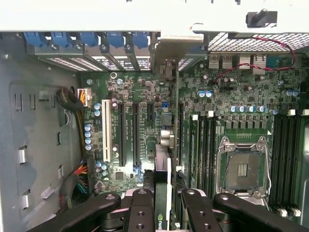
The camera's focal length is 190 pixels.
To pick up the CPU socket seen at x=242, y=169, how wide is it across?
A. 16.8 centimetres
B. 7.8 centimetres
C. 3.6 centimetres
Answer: B
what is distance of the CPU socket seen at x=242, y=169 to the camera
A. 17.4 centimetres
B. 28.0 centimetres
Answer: B
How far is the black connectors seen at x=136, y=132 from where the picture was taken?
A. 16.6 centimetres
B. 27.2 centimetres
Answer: B
